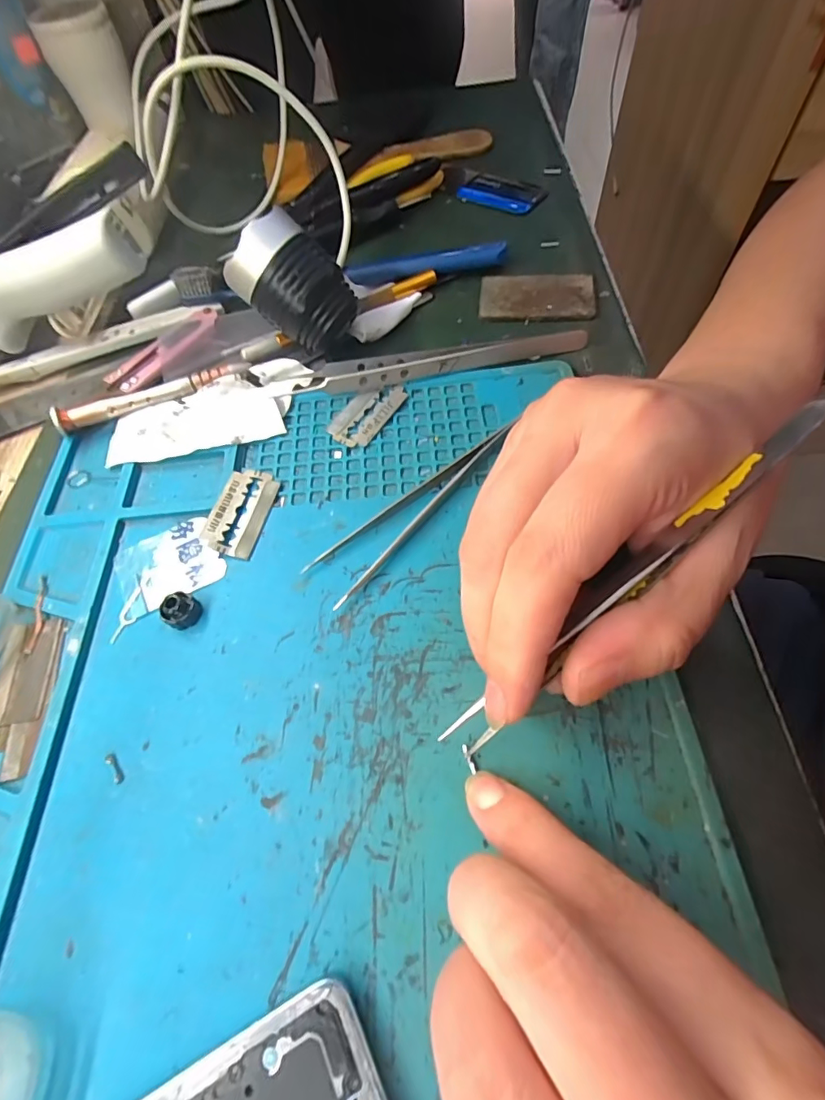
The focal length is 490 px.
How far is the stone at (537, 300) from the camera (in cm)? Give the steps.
Endpoints: (479, 299), (595, 296)
Actual size: about 6.3 cm
Size in the image = sqrt((595 - 479)^2 + (299 - 296)^2) = 116 px
Distance = focal length * actual size / size in the image = 490 * 6.3 / 116 = 26.6 cm
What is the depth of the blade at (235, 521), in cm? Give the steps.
Endpoints: (257, 471), (220, 556)
Actual size: about 3.9 cm
Size in the image = sqrt((257 - 220)^2 + (556 - 471)^2) = 93 px
Distance = focal length * actual size / size in the image = 490 * 3.9 / 93 = 20.5 cm
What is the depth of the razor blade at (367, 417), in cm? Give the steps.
Endpoints: (401, 386), (343, 446)
Actual size: about 4.0 cm
Size in the image = sqrt((401 - 343)^2 + (446 - 386)^2) = 83 px
Distance = focal length * actual size / size in the image = 490 * 4.0 / 83 = 23.6 cm
